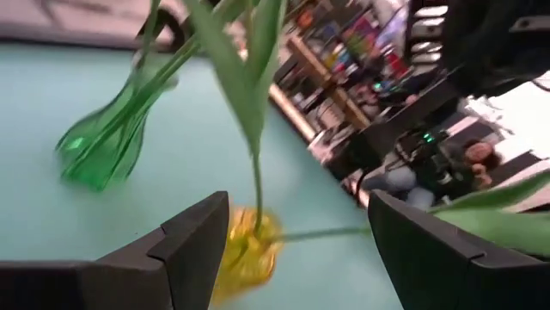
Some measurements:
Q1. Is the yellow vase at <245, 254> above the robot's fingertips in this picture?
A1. No.

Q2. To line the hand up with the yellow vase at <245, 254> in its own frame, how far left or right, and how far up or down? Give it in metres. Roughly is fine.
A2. It's 0.04 m left and 0.09 m down.

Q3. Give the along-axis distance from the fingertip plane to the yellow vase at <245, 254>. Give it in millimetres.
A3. 87 mm more.

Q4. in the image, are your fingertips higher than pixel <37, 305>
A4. Yes.

